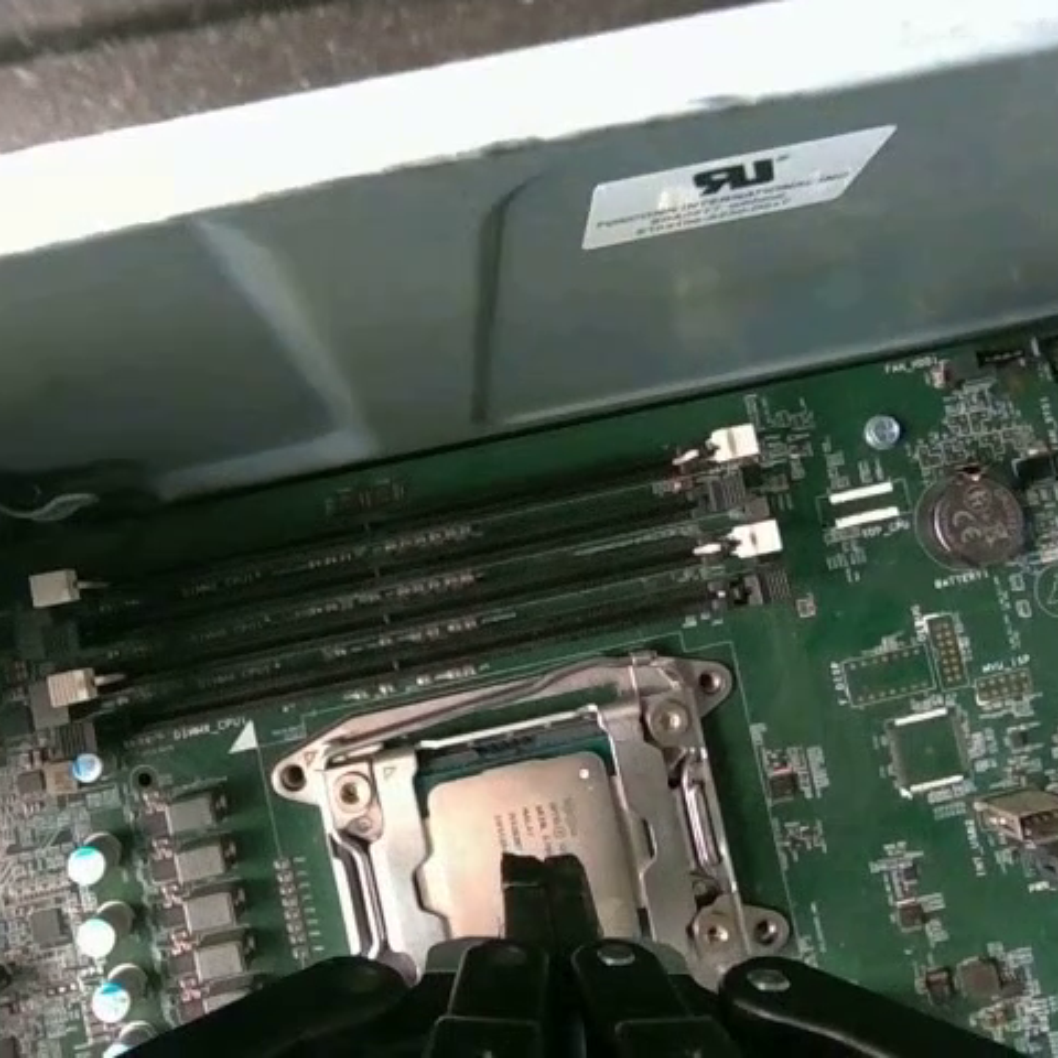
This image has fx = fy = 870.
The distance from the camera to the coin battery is 19.3 cm.
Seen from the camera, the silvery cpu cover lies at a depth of 19.0 cm.
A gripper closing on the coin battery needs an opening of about 2.3 cm.
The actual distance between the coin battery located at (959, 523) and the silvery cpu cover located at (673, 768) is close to 8.4 cm.
